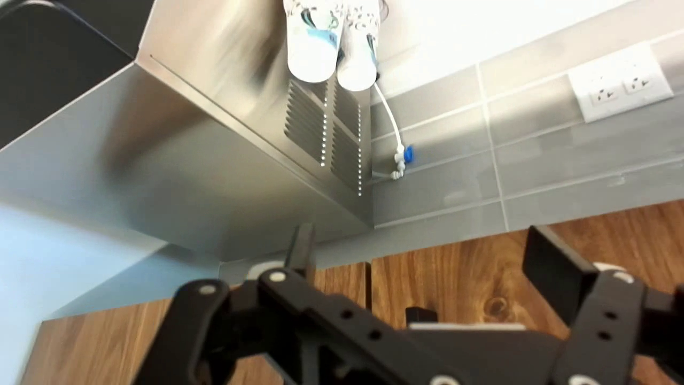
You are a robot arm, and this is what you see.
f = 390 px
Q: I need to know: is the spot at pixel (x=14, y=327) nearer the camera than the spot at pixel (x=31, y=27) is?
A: nope
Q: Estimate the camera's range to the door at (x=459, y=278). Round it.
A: roughly 29 cm
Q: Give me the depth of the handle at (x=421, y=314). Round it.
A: roughly 27 cm
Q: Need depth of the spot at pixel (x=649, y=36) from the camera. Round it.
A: roughly 64 cm
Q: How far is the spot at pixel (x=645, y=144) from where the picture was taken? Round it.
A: roughly 57 cm
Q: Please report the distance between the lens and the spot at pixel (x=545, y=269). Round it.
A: roughly 14 cm
